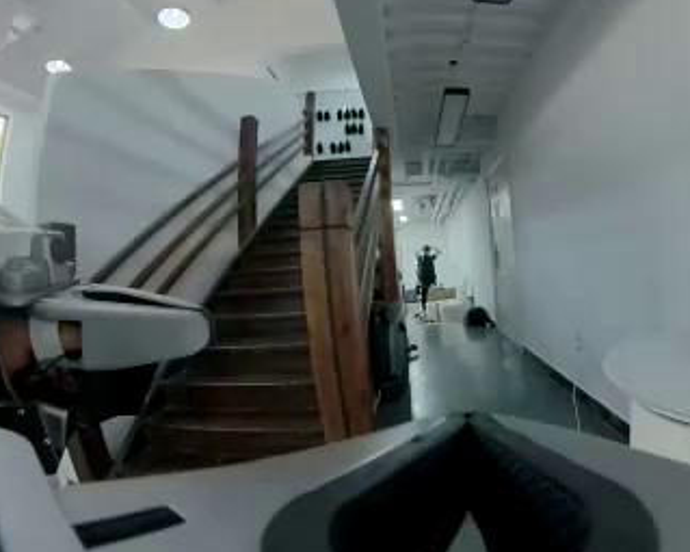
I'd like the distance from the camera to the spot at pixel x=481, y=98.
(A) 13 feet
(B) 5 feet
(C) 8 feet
(A) 13 feet
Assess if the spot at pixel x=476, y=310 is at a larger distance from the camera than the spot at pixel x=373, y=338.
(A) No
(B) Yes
(B) Yes
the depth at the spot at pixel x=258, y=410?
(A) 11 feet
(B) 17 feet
(A) 11 feet
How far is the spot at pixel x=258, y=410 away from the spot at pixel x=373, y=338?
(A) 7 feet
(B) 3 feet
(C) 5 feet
(C) 5 feet
